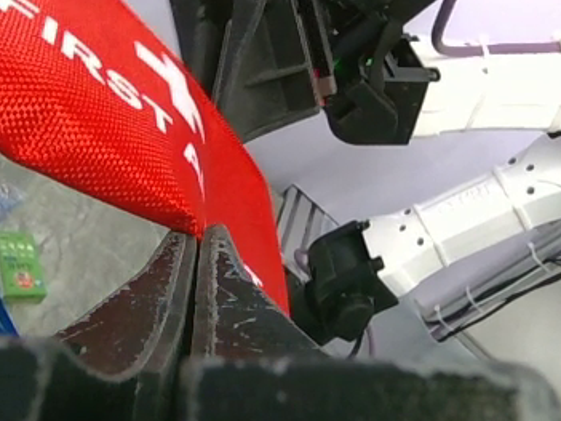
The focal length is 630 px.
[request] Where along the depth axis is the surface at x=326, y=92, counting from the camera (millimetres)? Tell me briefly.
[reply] 316mm from the camera.
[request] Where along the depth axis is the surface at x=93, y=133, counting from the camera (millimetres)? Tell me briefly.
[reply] 115mm from the camera.
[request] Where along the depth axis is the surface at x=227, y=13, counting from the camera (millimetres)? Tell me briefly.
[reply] 292mm from the camera.
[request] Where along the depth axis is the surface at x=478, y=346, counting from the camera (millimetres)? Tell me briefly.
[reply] 922mm from the camera.
